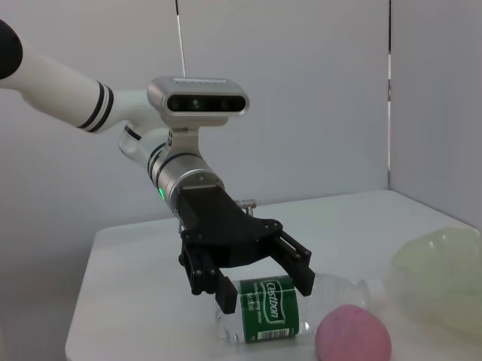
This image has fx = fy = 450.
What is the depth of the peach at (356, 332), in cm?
40.6
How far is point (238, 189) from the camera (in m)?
0.893
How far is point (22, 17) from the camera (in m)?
0.743
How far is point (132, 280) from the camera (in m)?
0.620
